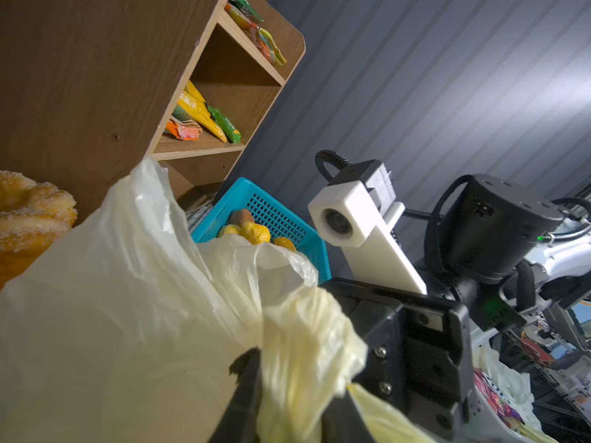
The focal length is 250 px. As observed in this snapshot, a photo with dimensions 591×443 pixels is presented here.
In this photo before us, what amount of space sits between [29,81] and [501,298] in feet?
1.65

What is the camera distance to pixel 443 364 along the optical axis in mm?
138

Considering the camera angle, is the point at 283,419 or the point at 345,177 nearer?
the point at 283,419

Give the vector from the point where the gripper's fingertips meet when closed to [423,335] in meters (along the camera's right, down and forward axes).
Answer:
(0.079, 0.012, 0.056)

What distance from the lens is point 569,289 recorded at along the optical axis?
0.36 m

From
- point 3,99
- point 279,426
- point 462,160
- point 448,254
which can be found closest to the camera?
point 279,426

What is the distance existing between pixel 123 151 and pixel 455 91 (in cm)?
67.4

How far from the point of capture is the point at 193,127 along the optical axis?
37.0 cm

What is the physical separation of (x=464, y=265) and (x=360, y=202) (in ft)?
0.36

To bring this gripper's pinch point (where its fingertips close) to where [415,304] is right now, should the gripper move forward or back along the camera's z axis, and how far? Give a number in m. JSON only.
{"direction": "forward", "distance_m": 0.062}

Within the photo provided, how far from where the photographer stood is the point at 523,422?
0.65m

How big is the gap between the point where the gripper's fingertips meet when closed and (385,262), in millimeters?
95

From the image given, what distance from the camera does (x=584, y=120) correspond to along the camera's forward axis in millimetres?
595

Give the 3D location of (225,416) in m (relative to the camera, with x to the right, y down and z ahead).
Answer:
(-0.019, 0.048, 0.065)

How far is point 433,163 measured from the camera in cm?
63.9

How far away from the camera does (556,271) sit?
0.28 metres

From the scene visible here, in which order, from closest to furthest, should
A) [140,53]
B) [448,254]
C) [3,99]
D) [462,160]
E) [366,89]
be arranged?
[448,254]
[140,53]
[3,99]
[366,89]
[462,160]

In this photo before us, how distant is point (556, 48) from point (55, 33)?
0.87 m

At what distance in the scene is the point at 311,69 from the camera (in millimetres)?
580

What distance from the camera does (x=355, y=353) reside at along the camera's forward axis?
7.8 centimetres

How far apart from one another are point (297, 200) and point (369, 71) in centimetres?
33.5

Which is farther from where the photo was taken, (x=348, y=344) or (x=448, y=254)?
(x=448, y=254)

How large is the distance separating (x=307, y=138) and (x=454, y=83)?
35.1cm

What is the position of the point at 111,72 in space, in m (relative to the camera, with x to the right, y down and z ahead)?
(-0.182, -0.137, 0.241)

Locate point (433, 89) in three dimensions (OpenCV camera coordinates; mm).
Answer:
(319, -286, 583)

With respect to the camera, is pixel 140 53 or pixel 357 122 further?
pixel 357 122

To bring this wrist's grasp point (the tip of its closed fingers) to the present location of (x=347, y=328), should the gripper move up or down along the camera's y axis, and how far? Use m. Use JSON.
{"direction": "up", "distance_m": 0.018}
